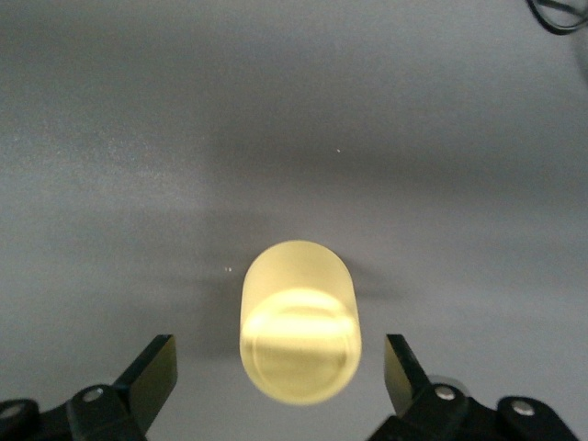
how far the small yellow plastic tumbler at [298, 331] from the surface at [224, 331]
I need it in cm. Answer: ~11 cm
Could you check which is nearer to the camera, the small yellow plastic tumbler at [298, 331] or the surface at [218, 341]? Answer: The small yellow plastic tumbler at [298, 331]
Can you tell how far the surface at [186, 116] is from the camera in cm? Answer: ~23 cm
